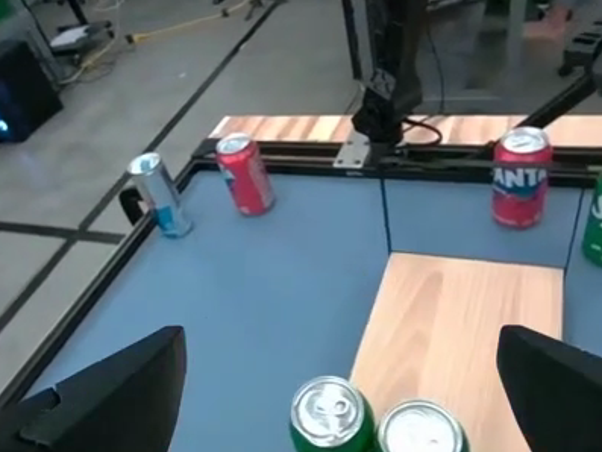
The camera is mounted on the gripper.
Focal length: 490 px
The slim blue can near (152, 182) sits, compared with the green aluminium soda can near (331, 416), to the left in the photo.
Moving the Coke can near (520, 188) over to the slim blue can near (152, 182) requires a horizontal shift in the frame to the left.
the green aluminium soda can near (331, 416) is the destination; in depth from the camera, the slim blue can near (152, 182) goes closer
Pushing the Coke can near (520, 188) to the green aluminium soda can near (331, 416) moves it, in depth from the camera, closer
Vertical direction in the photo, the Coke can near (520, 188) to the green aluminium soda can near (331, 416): down.
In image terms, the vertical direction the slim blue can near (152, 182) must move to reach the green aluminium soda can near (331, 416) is down.
